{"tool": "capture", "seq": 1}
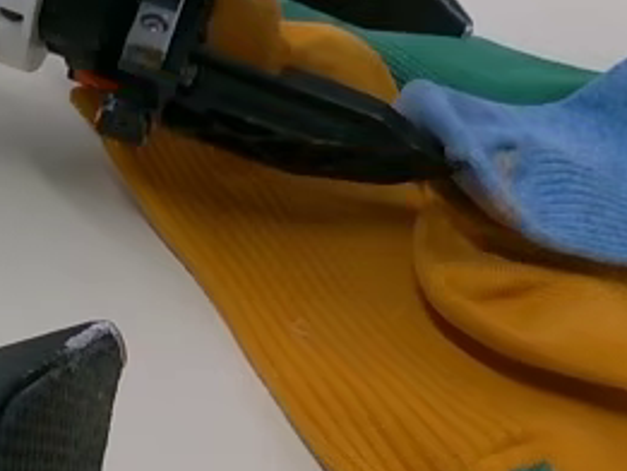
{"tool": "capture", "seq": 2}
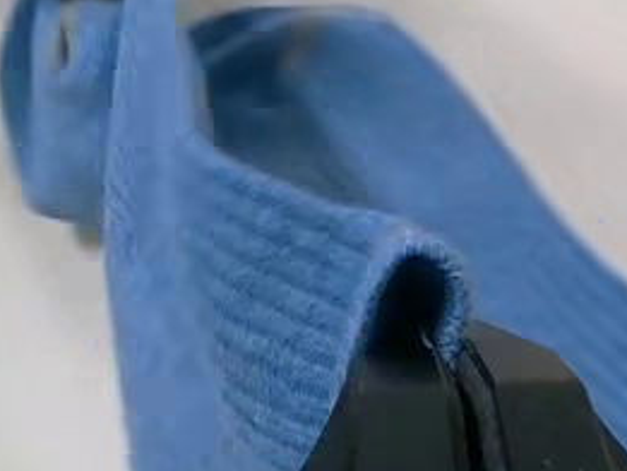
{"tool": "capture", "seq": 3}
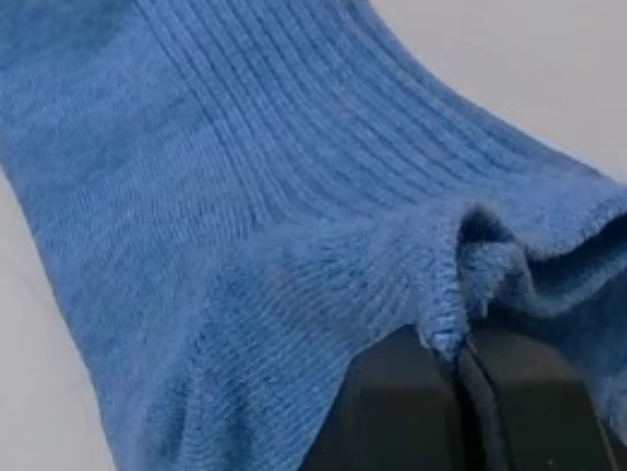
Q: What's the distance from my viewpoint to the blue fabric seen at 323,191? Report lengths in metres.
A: 0.164 m
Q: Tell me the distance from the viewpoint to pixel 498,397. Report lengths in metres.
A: 0.073 m
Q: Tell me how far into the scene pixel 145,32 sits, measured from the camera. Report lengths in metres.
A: 0.203 m
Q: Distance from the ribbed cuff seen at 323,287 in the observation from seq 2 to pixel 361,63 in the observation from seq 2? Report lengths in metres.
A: 0.139 m
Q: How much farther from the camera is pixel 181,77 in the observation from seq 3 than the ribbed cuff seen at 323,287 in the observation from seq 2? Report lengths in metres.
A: 0.095 m
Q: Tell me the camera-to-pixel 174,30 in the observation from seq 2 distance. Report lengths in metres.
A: 0.164 m
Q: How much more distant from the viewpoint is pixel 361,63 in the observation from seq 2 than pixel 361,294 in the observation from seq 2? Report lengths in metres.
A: 0.138 m
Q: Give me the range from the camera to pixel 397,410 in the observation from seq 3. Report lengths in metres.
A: 0.072 m
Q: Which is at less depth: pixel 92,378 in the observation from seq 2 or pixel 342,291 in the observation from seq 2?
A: pixel 342,291 in the observation from seq 2
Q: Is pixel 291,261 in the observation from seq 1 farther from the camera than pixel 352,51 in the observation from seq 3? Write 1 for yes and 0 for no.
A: 1
